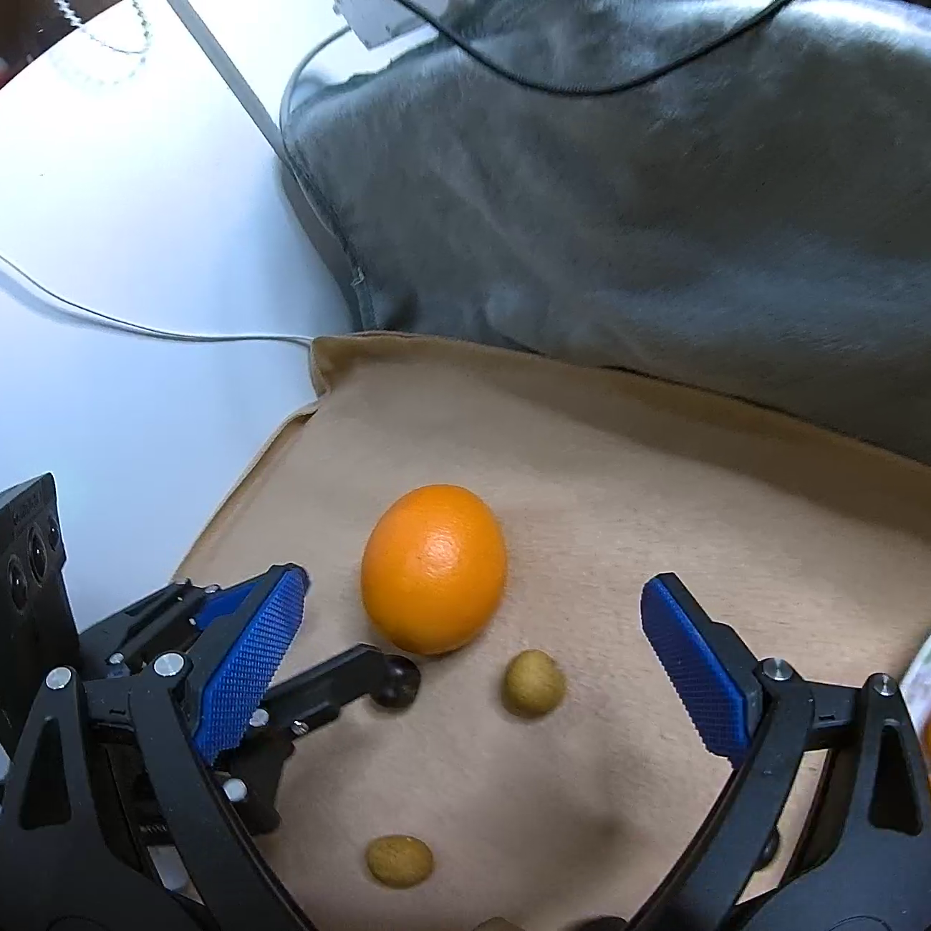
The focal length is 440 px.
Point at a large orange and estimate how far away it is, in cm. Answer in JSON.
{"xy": [434, 567], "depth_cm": 16.4}
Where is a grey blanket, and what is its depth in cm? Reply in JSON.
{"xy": [800, 224], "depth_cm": 9.7}
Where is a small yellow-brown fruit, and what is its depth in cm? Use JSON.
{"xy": [533, 680], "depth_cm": 15.4}
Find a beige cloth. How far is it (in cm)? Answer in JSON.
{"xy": [831, 548], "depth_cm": 13.7}
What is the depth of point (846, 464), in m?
0.14
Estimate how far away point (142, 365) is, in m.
0.24
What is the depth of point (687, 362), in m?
0.17
